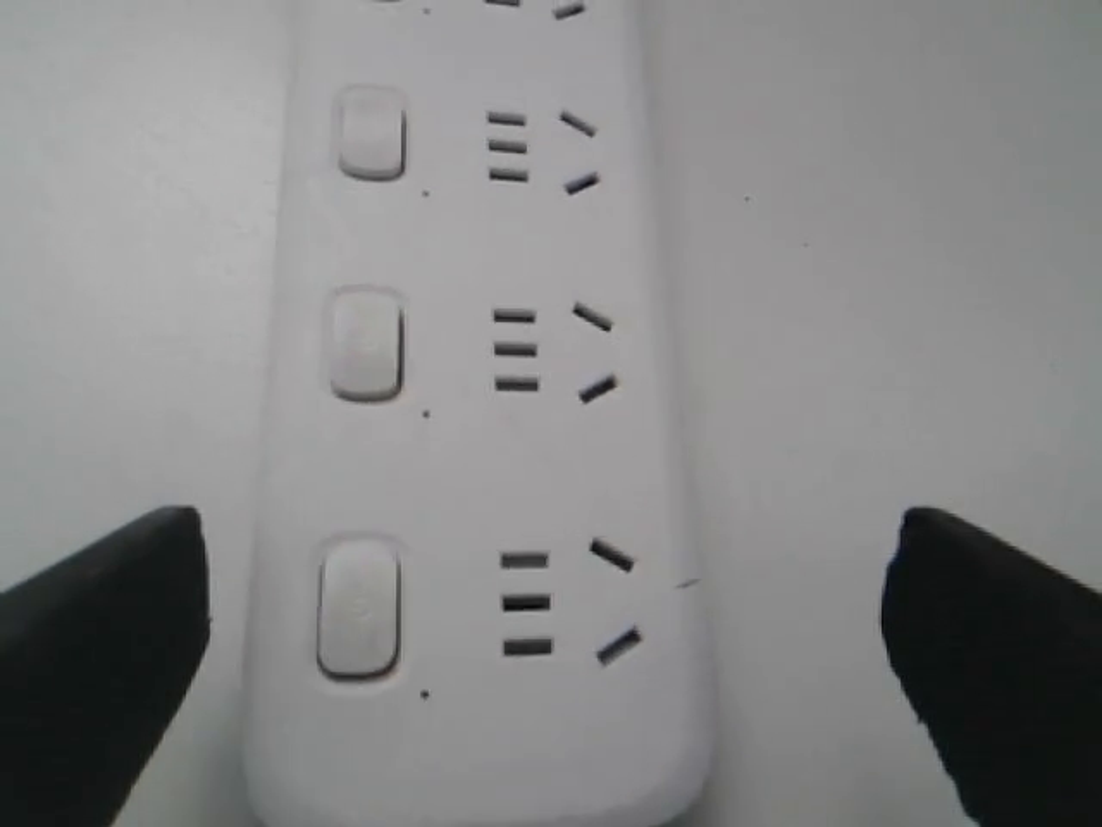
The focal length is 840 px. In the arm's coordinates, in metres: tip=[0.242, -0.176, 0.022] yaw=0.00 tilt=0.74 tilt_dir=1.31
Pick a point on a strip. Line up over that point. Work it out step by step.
Strip: pixel (498, 431)
Spot straight below the gripper: (542, 607)
Error right in the image ≈ -0.007 m
Error up in the image ≈ 0.028 m
Image right, in the arm's axes = (cos(yaw), sin(yaw)) = (cos(0.00), sin(0.00)) = (1.000, 0.000)
Image up, in the arm's axes = (-sin(yaw), cos(yaw)) = (0.000, 1.000)
Move = error right × image right + error up × image up = -0.007 × (1.000, 0.000) + 0.028 × (0.000, 1.000) = (-0.007, 0.028) m
New position = tip + move = (0.242, -0.176) + (-0.007, 0.028) = (0.235, -0.148) m
Length of the move = √((-0.007)² + 0.028²) = 0.029 m
Lined up before the move (within 0.02 m)? 0.029 ≥ 0.02, so no
